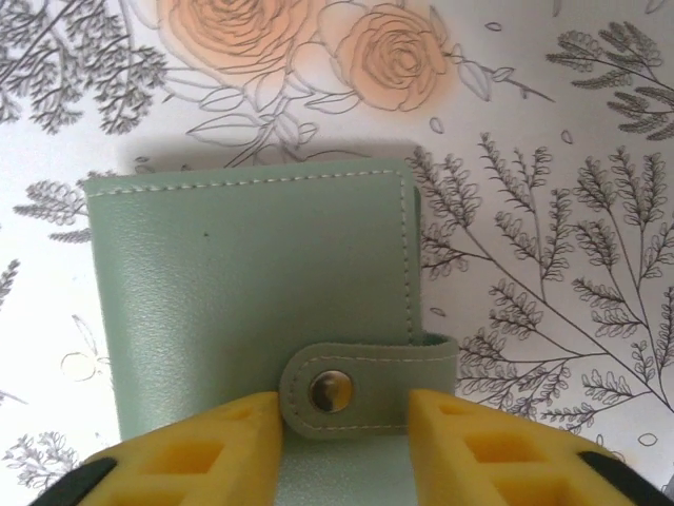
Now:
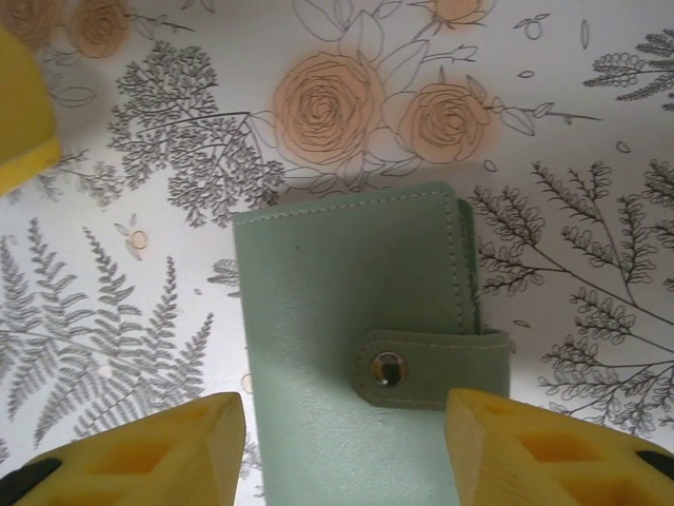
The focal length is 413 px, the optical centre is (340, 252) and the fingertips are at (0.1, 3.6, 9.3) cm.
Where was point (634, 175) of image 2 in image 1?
[570, 169]
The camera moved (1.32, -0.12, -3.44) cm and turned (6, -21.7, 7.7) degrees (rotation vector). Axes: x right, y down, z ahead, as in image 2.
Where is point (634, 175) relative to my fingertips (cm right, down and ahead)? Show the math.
Same point in image 1: (570, 169)
Lens distortion: small
Without the rotation = (570, 169) rotated by (-6, 21.7, -7.7) degrees = (817, 139)
Disparity in x = 817 − 634 = 183 px
Pixels from centre = 817 − 340 = 477 px
Depth = (focal length × move right − pixels from centre × move ahead) / disparity = (413 × 1.32 − 477 × (-3.44)) / 183 = (545.16 − (-1640.88)) / 183 = 2186.04 / 183 = 11.9 cm
Right of the camera ≈ 8.6 cm
Down from the camera ≈ -2.3 cm
From the fingertips = (right, down, depth) − fingertips = (8.6, -2.3, 11.9) − (0.1, 3.6, 9.3) = (8.5, -5.9, 2.6) cm
Between the fingers? no
